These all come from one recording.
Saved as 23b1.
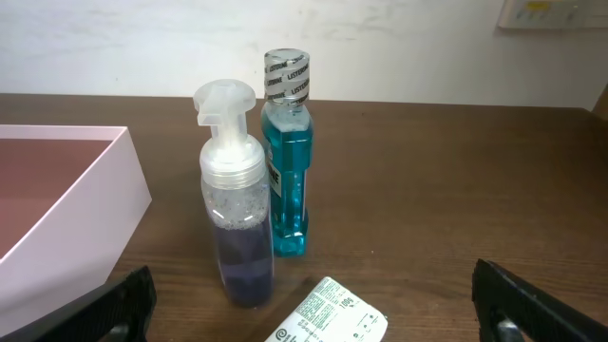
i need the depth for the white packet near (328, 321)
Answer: The white packet near (328, 321) sits about 8.1 inches away.
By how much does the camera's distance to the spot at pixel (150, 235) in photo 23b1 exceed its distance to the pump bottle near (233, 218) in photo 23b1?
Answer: The gap is 4.5 inches.
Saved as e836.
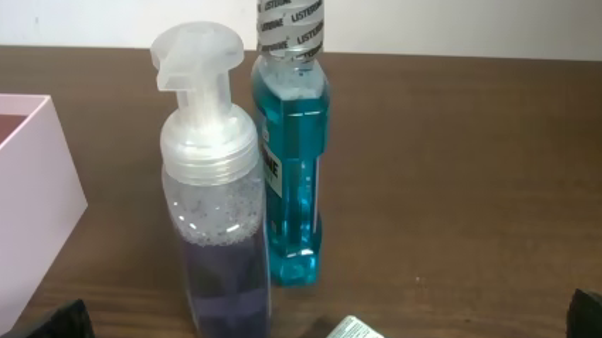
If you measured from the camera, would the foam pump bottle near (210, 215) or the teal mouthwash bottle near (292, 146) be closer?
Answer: The foam pump bottle, it seems.
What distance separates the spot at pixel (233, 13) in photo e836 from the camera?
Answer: 22.5 inches from the camera.
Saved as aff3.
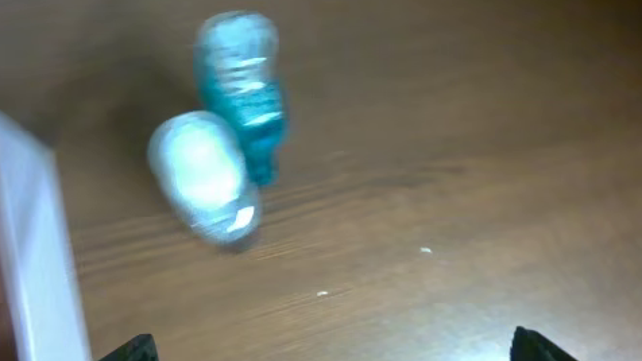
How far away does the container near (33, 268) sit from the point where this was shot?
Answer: Roughly 10.7 inches from the viewpoint.
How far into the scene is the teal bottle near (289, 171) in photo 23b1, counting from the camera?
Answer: It's about 8.9 inches away.
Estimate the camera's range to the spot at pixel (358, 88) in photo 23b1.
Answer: Maybe 23.3 inches.
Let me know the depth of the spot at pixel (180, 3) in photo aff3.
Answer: Its depth is about 16.4 inches.
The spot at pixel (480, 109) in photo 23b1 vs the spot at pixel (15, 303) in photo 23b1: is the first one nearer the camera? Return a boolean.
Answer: false
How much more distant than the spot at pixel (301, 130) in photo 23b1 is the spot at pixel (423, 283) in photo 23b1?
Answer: by 2.2 inches
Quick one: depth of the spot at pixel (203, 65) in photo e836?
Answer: Depth: 6.5 inches.
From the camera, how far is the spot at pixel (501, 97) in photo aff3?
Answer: It's about 17.4 inches away.
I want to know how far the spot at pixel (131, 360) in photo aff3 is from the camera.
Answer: I'd say 3.2 inches.
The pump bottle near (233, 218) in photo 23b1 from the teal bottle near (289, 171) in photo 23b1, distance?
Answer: It comes to 2.3 inches.
